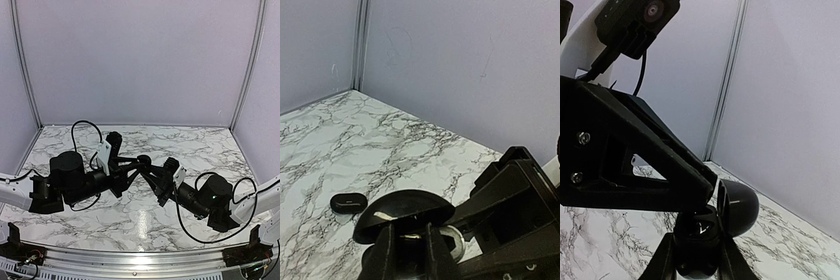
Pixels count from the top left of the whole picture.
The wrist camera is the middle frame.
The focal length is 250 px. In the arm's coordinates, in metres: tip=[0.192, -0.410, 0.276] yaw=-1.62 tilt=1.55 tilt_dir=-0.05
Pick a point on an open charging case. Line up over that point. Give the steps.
Open charging case: pixel (403, 208)
Going straight down, the gripper lands at: (409, 241)
Error right in the picture ≈ -0.003 m
Error up in the picture ≈ 0.010 m
Picture right, in the arm's axes = (cos(yaw), sin(yaw)) = (cos(-1.62), sin(-1.62)) = (-0.049, -0.999)
Picture up, in the arm's axes = (-sin(yaw), cos(yaw)) = (0.999, -0.049)
Move = error right × picture right + error up × picture up = -0.003 × (-0.049, -0.999) + 0.010 × (0.999, -0.049) = (0.010, 0.003) m
Goal = tip + move = (0.192, -0.410) + (0.010, 0.003) = (0.202, -0.407) m
Distance to move = √(0.010² + 0.003²) = 0.010 m
Lined up before the move (within 0.02 m)? 0.010 < 0.02, so yes
